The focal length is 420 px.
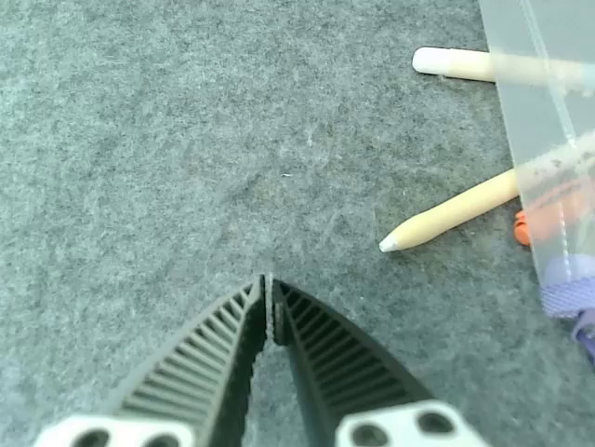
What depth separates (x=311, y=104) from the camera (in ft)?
0.631

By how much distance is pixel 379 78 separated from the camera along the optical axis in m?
0.198

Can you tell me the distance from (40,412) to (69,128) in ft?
0.381

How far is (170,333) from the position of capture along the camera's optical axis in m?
0.155

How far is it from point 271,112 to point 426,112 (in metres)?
0.070

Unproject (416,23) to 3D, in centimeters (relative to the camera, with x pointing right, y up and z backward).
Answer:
(6.0, 9.9, -21.0)

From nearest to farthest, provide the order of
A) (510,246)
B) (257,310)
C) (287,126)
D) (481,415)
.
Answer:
(257,310) → (481,415) → (510,246) → (287,126)

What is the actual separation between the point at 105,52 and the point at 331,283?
15.4 cm

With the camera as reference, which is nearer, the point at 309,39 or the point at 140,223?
the point at 140,223

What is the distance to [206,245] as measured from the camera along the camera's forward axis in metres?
0.167

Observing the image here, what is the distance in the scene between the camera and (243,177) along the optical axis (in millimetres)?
179

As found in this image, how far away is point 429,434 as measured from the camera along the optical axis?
0.073 meters

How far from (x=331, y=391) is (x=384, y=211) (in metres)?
0.100

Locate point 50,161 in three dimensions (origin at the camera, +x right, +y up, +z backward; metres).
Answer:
(-0.105, 0.026, -0.181)

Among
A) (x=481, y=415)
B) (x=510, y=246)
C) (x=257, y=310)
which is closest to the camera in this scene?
(x=257, y=310)

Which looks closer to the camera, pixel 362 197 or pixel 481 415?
pixel 481 415

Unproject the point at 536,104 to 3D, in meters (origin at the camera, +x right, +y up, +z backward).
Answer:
(0.108, 0.053, -0.189)

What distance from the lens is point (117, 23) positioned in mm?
210

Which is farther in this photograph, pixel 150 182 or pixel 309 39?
pixel 309 39

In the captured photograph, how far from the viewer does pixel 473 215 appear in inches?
6.60

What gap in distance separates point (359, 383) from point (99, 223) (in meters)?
0.129

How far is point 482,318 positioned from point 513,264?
0.085 ft

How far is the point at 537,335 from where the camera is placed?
0.155 metres
